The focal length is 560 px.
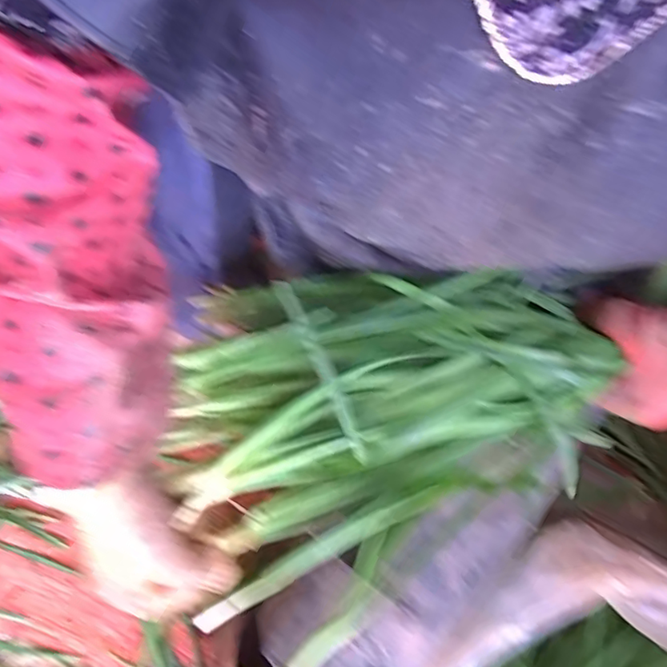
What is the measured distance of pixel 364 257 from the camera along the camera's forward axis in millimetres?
409

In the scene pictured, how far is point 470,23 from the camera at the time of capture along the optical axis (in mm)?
197

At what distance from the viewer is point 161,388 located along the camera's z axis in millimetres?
338

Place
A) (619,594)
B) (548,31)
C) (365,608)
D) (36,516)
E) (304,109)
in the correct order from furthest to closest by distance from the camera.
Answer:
(36,516), (619,594), (365,608), (304,109), (548,31)

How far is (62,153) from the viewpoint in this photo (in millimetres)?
265

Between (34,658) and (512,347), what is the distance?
658 mm

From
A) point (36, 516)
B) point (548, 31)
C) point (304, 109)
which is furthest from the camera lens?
point (36, 516)

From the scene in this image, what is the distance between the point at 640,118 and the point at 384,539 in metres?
0.258

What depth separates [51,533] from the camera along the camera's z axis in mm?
679

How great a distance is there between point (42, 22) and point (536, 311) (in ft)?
1.001

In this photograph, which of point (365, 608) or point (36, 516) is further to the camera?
point (36, 516)

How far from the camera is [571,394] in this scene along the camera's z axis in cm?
34.2

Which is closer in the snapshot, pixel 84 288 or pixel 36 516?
pixel 84 288

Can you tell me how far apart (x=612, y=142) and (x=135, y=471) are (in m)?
0.287

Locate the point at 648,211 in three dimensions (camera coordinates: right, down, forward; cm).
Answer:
(14.8, -5.7, 26.8)

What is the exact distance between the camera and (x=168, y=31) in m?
0.234

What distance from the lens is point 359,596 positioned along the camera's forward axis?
0.334 m

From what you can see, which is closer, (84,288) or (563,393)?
(84,288)

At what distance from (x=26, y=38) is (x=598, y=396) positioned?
1.141 ft

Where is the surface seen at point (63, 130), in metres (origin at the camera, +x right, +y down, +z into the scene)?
(-0.125, -0.094, 0.261)

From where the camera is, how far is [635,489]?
0.661 meters

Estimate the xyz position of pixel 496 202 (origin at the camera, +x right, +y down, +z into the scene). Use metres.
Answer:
(0.083, -0.067, 0.292)

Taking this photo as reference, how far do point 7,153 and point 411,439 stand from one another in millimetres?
256
